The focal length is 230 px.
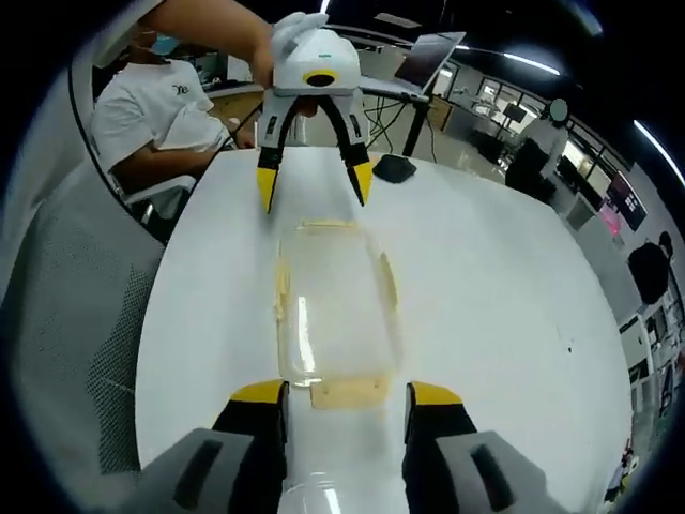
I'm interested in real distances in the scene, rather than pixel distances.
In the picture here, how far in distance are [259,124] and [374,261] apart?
196 millimetres

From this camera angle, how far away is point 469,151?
322.4 centimetres

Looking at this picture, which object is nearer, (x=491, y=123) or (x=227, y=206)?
(x=227, y=206)

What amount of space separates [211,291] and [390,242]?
0.215 meters

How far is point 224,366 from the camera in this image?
6.33 inches

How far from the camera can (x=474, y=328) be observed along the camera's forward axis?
0.223m

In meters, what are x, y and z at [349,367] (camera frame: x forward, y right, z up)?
(0.180, 0.005, -0.081)

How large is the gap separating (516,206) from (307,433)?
68.0 centimetres

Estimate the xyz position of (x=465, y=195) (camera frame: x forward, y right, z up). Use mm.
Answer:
(412, 259, 164)

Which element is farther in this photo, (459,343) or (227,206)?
(227,206)

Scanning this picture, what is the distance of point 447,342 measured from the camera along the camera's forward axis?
208 mm

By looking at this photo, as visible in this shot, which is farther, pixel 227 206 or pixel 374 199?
pixel 374 199

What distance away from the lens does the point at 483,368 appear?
0.635ft

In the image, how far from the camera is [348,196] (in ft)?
1.061

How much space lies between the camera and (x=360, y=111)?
0.189 metres

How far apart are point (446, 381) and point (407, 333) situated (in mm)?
64

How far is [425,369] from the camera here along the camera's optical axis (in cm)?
18.8

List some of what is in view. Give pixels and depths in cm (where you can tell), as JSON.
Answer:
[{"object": "laptop", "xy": [428, 64]}, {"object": "long white desk", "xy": [503, 278], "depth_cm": 28.1}, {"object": "clear container", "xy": [334, 305]}]
